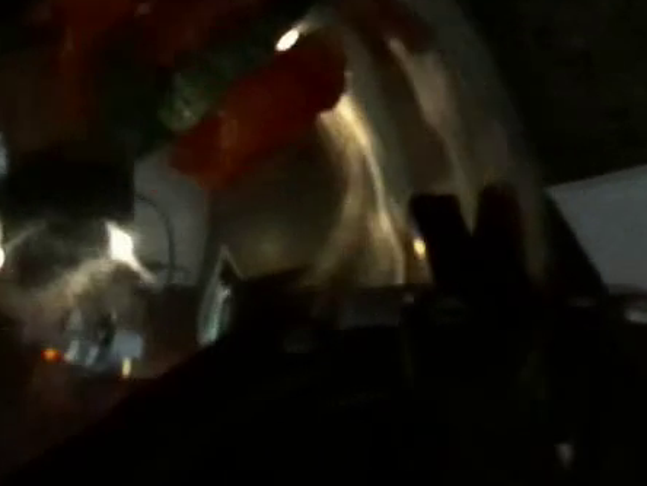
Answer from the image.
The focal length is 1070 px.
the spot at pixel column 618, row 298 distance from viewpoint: 5in
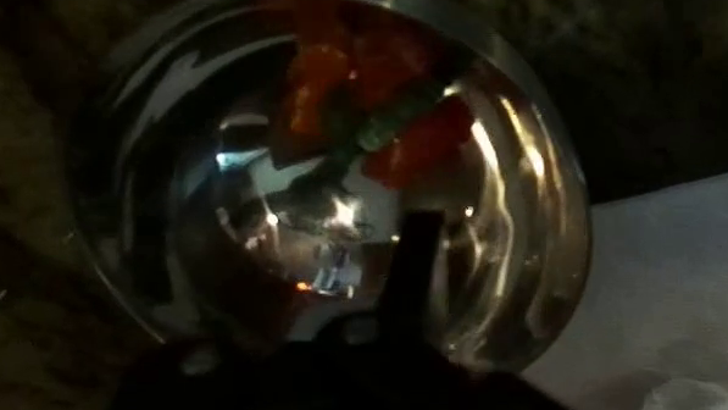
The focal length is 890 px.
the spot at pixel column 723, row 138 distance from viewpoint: 10in
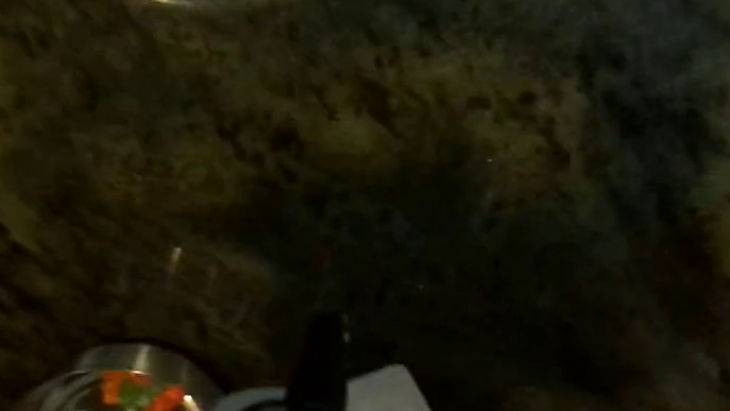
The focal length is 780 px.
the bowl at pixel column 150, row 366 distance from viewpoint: 17in
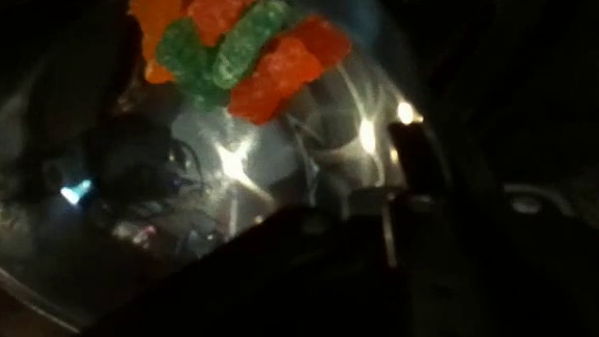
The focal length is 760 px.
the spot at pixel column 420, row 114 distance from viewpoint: 6in
